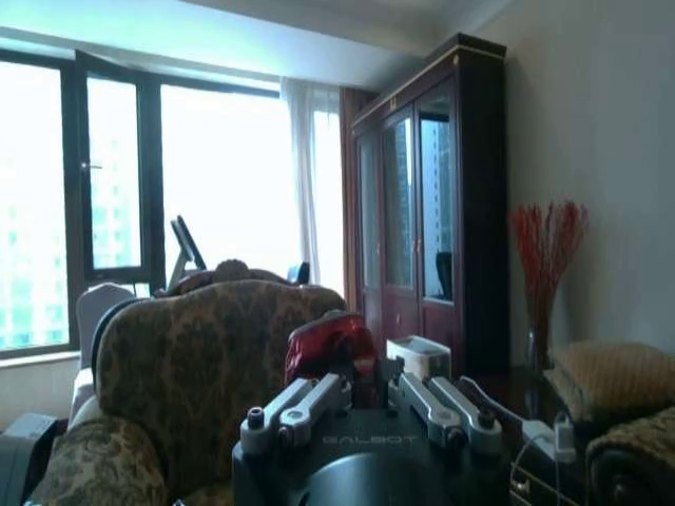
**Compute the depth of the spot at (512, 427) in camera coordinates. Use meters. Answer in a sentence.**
The depth at the spot at (512, 427) is 1.40 metres.

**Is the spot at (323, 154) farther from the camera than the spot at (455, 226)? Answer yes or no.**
Yes.

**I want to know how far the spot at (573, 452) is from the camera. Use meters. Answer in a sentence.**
The distance from the camera to the spot at (573, 452) comes out to 1.16 metres.

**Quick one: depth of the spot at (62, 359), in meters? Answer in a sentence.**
The distance between the lens and the spot at (62, 359) is 2.85 metres.

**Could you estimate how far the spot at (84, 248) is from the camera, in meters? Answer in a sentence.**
Along the camera's viewing axis, the spot at (84, 248) is 2.93 metres out.

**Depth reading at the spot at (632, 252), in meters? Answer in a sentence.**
The picture puts the spot at (632, 252) at a depth of 1.68 metres.

